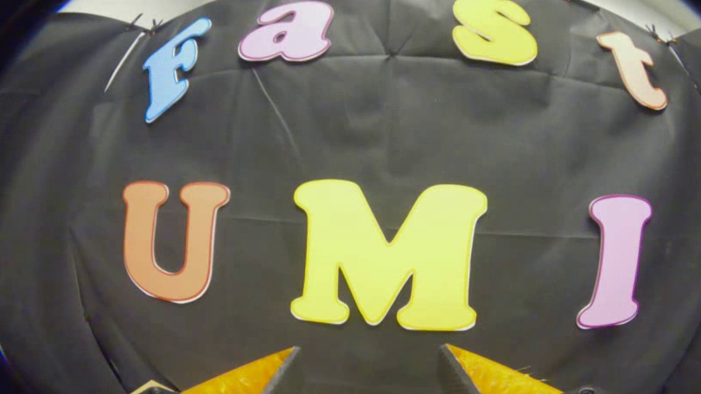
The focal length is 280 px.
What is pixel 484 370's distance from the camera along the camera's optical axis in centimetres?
9.6

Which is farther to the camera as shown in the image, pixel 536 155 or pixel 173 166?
pixel 173 166

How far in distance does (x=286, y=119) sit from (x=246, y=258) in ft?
1.067

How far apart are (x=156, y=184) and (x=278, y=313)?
0.446m

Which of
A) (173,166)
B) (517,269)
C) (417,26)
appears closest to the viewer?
(517,269)

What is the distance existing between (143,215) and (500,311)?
0.814 metres

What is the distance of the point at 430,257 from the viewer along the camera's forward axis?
456mm

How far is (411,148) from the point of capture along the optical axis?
49.5 centimetres

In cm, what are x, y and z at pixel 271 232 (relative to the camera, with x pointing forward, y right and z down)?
(50.8, -15.1, 7.4)

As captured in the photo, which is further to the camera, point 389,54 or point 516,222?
point 389,54

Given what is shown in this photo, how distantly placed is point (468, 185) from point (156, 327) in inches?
31.22

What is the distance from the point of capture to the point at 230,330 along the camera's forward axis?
47.5 centimetres

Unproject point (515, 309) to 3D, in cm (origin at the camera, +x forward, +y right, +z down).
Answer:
(39.5, 29.9, 22.6)

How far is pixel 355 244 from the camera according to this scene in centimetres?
48.3

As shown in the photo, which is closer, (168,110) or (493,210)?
(493,210)

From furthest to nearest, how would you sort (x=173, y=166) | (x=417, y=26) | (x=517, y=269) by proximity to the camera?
(x=173, y=166), (x=417, y=26), (x=517, y=269)

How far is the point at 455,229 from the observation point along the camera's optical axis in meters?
0.454

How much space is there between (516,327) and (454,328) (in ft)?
0.407

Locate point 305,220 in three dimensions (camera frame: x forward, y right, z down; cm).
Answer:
(50.6, -8.4, 4.9)

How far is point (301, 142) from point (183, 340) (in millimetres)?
575

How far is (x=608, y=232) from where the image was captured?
0.339 metres

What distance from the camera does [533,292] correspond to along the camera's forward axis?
38.9 centimetres

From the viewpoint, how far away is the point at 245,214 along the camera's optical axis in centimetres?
51.7
